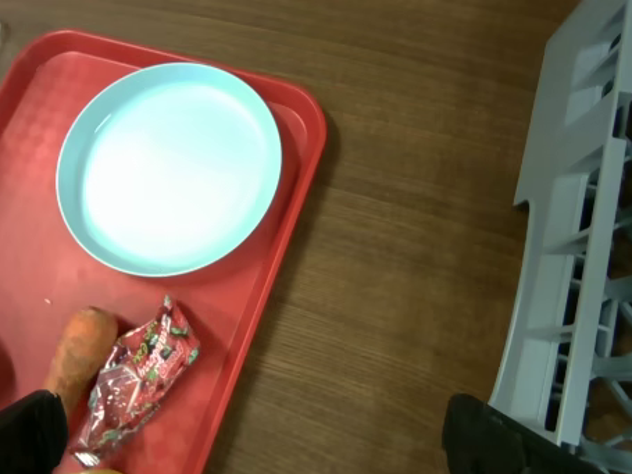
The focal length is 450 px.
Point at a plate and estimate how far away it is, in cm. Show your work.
Location: (170, 160)
Opposite edges: (87, 251), (250, 88)
Size in the image = sqrt((250 - 87)**2 + (251 - 88)**2) = 231 px
True size ~ 18.5 cm
Distance from the camera = focal length * true size / size in the image = 450 * 18.5 / 231 = 36.0 cm
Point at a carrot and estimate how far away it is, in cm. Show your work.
Location: (86, 341)
Opposite edges: (57, 347), (98, 371)
Size in the image = sqrt((98 - 57)**2 + (371 - 347)**2) = 48 px
True size ~ 3.3 cm
Distance from the camera = focal length * true size / size in the image = 450 * 3.3 / 48 = 30.9 cm
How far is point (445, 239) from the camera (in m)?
0.34
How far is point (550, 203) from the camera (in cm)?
28.2
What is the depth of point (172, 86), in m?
0.39
